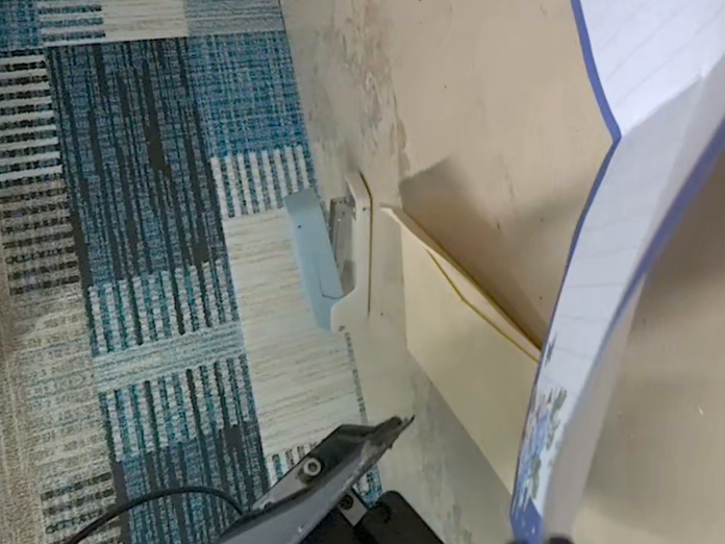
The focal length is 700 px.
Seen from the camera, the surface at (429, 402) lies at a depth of 56.6 cm.
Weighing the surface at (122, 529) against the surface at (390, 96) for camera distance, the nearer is the surface at (390, 96).
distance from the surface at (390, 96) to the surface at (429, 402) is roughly 22.2 cm
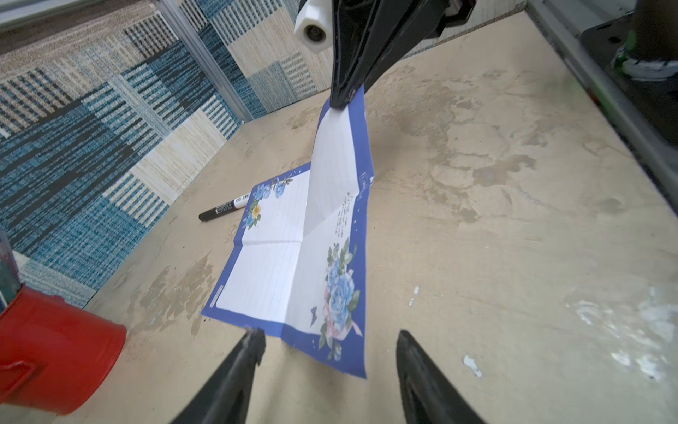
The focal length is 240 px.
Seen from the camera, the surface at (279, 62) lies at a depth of 61.8 cm.
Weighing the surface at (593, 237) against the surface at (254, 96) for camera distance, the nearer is the surface at (593, 237).
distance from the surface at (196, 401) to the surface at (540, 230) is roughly 21.2 cm
